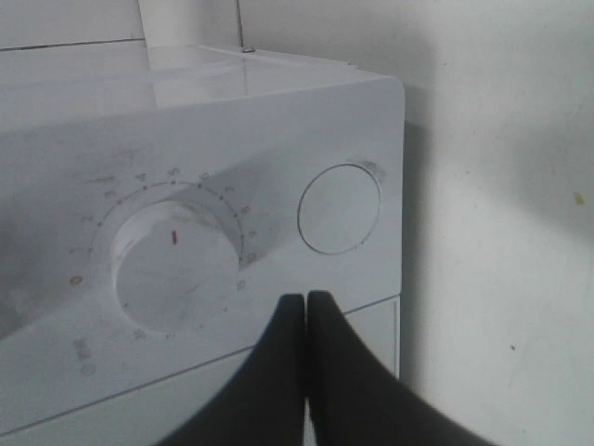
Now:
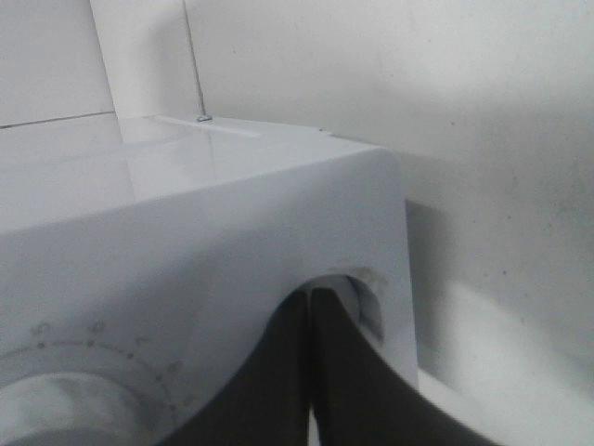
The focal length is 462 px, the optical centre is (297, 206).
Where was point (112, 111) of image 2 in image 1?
[142, 39]
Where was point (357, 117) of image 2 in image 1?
[377, 56]
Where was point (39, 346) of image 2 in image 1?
[172, 182]
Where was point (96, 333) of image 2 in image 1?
[203, 179]
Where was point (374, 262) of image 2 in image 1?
[379, 159]
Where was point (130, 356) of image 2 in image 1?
[221, 197]
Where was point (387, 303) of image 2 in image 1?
[385, 189]
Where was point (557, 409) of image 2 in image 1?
[489, 260]
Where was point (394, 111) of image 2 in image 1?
[405, 53]
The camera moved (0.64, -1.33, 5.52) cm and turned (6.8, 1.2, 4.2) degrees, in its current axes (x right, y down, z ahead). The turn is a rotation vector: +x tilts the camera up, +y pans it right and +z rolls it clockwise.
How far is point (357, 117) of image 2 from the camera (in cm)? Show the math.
In image 1: (377, 56)
Lens distortion: small
Without the rotation = (377, 56) rotated by (-6.8, -1.2, -4.2) degrees = (356, 110)
Parallax in y = 110 − 117 = -7 px, too small to triangulate
Depth ≈ 16.2 cm
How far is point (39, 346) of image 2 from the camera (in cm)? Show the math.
In image 1: (172, 182)
Lens distortion: small
Without the rotation = (172, 182) rotated by (-6.8, -1.2, -4.2) degrees = (162, 247)
Parallax in x = 162 − 39 = 123 px
Pixels from centre = 162 − 297 = -135 px
Depth = (focal length × move right − pixels from centre × move ahead) ÷ parallax = (462 × 0.64 − (-135) × 5.52) ÷ 123 = (295.68 − (-745.2)) ÷ 123 = 1040.88 ÷ 123 = 8.5 cm
